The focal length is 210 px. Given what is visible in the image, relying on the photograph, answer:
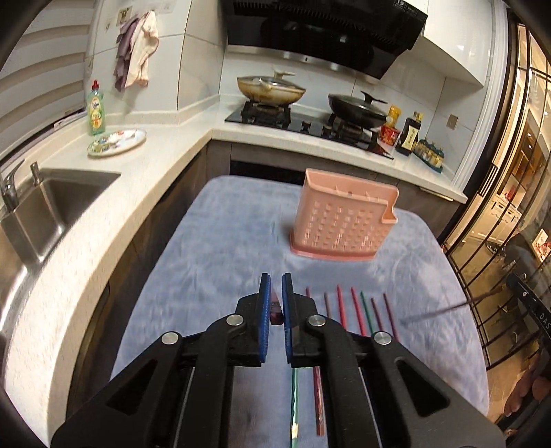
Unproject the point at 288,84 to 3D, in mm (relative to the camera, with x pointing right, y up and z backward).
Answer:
(53, 591, -765)

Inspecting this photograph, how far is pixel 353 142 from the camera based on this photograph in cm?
84.5

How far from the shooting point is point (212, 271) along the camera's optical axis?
0.330 metres

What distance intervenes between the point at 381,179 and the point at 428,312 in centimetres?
62.0

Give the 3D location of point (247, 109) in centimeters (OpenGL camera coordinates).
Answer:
(-12.8, 50.9, -84.0)

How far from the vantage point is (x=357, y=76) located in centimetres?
93.7

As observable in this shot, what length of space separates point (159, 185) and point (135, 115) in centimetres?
51.1

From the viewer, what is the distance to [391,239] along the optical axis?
18.61 inches

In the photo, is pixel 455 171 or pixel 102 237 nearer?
pixel 102 237

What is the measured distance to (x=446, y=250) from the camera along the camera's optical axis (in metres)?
1.016

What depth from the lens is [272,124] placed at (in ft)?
2.635

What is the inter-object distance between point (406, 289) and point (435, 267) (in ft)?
0.499

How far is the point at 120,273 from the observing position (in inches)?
11.43

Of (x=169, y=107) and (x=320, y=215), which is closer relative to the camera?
(x=320, y=215)

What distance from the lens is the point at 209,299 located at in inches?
11.46

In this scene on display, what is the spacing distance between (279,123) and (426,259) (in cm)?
75.6

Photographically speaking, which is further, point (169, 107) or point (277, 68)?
point (277, 68)

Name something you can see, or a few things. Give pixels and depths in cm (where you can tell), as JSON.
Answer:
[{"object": "pink perforated utensil holder", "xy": [343, 221], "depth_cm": 33.6}, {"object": "white counter", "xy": [69, 241]}, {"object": "steel sink", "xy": [45, 210]}, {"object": "blue-grey mat", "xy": [224, 234], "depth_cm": 39.9}, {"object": "dark red chopstick", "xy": [276, 308]}]
